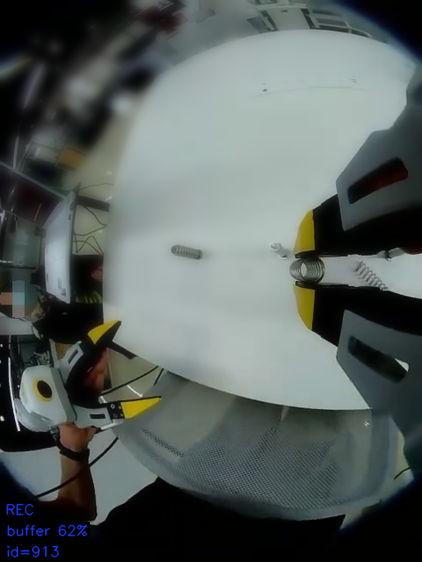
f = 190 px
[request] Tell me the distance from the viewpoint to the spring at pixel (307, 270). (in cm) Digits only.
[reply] 11.3
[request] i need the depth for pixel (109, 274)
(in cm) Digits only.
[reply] 45.0
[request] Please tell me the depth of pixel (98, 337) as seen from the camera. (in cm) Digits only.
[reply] 18.8
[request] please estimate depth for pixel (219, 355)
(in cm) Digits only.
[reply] 27.1
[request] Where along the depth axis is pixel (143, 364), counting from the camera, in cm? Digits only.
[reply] 155.4
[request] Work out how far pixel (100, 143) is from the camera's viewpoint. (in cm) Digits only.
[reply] 275.5
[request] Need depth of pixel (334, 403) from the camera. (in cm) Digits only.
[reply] 17.4
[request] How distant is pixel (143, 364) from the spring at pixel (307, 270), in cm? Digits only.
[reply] 184.2
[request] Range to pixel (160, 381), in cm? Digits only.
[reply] 31.5
